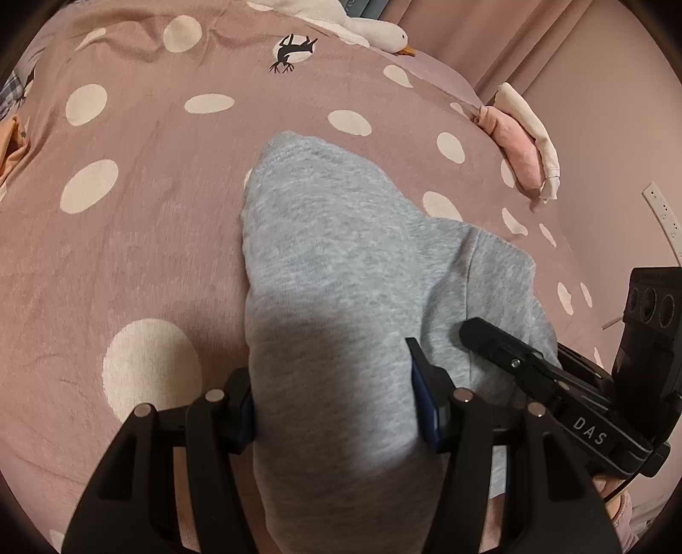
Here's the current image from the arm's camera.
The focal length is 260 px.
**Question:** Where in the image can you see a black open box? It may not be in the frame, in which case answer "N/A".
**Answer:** N/A

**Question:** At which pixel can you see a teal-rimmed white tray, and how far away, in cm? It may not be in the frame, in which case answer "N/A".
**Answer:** N/A

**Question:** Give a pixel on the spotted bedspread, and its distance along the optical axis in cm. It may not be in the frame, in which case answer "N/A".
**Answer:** (128, 239), 14.1 cm

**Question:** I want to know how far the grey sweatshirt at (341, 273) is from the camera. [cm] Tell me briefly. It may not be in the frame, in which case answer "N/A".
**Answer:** Roughly 9.7 cm.

